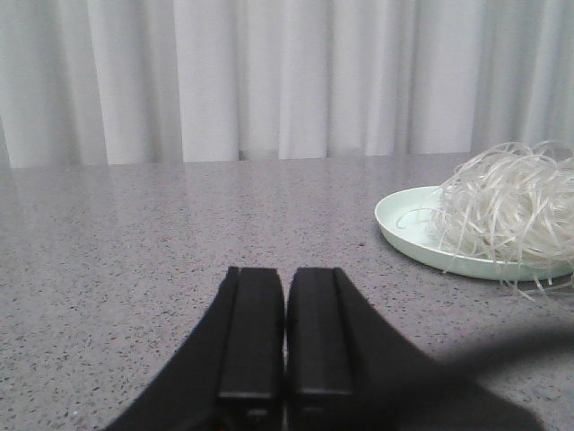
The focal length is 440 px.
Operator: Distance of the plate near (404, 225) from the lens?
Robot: about 43.0 centimetres
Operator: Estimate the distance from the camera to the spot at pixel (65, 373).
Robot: about 25.2 centimetres
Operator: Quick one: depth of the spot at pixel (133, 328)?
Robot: about 29.1 centimetres
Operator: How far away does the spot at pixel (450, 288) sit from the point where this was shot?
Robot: about 32.3 centimetres
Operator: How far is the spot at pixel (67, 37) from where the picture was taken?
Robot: about 68.7 centimetres
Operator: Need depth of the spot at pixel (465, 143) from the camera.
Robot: about 74.2 centimetres
